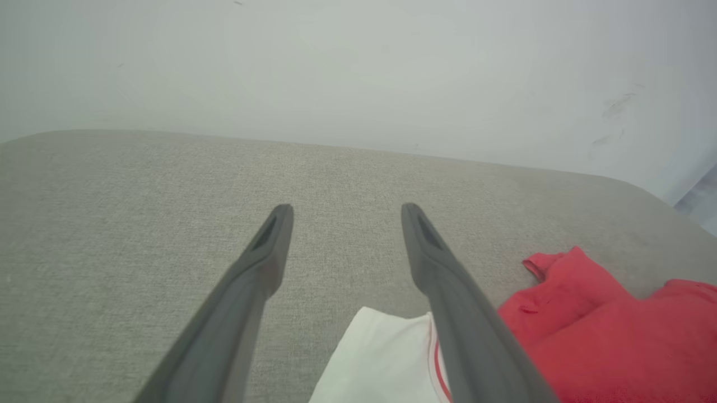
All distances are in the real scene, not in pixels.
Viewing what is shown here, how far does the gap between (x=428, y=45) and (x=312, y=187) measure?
1.245ft

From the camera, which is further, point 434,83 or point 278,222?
point 434,83

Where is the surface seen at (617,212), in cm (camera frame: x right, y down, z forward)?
(39.3, 3.0, 39.5)

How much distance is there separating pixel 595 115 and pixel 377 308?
2.458ft

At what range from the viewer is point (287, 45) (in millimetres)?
481

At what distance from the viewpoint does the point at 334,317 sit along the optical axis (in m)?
0.19

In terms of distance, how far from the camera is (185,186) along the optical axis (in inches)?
11.21

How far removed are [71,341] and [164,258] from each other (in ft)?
0.24

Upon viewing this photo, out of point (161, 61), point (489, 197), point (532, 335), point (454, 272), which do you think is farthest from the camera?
point (161, 61)

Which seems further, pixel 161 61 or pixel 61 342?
pixel 161 61

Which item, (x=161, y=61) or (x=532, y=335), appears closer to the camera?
(x=532, y=335)

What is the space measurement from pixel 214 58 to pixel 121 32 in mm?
153

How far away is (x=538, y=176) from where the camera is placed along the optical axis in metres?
0.46

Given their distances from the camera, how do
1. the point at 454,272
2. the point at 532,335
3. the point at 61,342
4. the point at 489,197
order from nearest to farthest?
the point at 454,272, the point at 61,342, the point at 532,335, the point at 489,197

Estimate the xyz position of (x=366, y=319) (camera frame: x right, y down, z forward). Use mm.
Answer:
(8, 90, 194)

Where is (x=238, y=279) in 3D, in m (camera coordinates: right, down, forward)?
(-0.030, 0.022, 0.070)

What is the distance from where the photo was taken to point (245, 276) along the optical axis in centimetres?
7.1

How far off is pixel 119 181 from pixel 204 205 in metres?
0.10

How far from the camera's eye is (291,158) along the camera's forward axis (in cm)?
37.6

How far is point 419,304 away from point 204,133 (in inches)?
21.23

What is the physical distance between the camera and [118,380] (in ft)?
0.48

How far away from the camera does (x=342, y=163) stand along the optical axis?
385mm

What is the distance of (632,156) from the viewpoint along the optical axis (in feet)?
2.32
